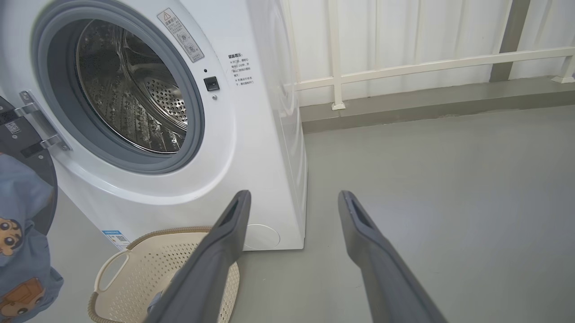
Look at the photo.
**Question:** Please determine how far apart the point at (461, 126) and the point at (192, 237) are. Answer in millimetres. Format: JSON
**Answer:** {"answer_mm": 1131}

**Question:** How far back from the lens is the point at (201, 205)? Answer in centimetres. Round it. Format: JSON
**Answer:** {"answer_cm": 51}

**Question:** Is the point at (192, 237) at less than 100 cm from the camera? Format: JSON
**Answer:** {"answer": true}

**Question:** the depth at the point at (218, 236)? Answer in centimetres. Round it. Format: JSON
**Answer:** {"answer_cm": 8}

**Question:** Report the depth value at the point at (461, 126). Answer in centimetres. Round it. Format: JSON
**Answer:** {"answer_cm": 95}

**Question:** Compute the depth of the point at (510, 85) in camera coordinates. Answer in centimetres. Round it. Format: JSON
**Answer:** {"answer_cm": 105}

